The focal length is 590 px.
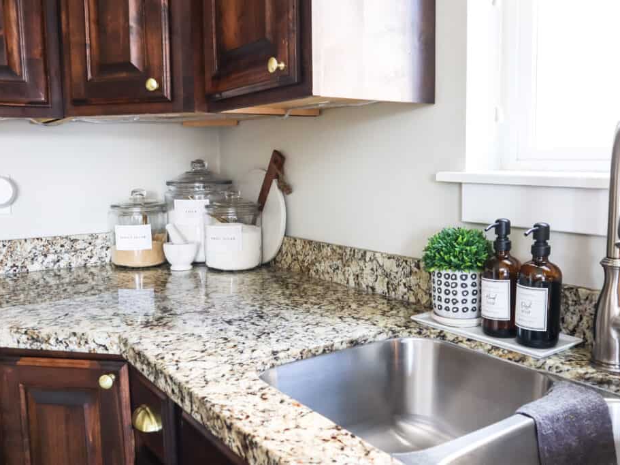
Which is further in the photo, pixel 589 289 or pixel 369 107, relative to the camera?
pixel 369 107

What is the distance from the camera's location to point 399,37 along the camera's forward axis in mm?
1222

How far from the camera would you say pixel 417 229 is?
4.44ft

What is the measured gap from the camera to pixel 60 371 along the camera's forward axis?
1.20 meters

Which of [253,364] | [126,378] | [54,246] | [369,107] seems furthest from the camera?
[54,246]

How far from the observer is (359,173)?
59.3 inches

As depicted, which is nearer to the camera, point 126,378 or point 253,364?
point 253,364

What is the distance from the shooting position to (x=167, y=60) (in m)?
1.45

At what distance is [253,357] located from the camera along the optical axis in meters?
1.01

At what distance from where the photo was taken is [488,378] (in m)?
1.03

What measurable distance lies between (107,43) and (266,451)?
1168mm

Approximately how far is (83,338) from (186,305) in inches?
10.8

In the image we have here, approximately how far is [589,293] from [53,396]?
1054mm

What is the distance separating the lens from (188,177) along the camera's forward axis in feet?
6.40

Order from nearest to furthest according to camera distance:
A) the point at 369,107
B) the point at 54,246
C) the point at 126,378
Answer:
the point at 126,378
the point at 369,107
the point at 54,246

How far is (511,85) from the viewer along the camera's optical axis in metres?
1.26

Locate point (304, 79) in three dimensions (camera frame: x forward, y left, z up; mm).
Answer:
(1133, 10, 292)

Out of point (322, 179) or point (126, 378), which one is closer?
point (126, 378)

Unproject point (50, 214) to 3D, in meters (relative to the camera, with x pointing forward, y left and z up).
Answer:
(1.85, 0.81, 0.06)

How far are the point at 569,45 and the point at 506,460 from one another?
82cm

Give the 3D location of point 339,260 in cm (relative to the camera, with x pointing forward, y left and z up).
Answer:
(159, -8, -7)

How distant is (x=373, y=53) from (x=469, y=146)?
27cm

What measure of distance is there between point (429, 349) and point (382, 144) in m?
0.52
